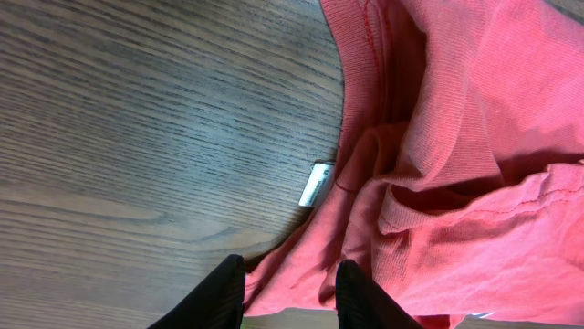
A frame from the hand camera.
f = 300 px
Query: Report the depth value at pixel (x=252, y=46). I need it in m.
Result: 0.116 m.
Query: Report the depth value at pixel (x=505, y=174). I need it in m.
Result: 0.146 m.
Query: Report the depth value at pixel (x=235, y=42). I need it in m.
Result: 0.115 m.
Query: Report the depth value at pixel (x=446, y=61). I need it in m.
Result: 0.101 m.
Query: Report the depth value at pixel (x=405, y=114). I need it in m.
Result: 0.129 m.
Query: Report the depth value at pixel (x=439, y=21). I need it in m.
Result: 0.099 m.
